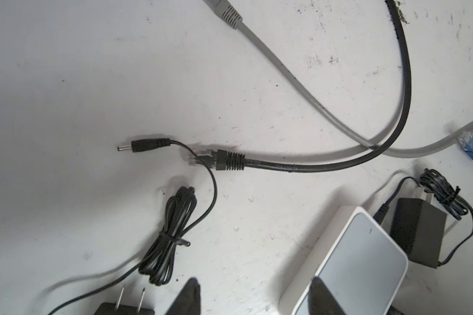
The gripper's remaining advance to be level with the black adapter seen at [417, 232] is 97 mm.
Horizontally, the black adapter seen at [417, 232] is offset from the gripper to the right.
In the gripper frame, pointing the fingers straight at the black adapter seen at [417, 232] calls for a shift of 146 mm right and 69 mm down.
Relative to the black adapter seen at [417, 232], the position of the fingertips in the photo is lower.
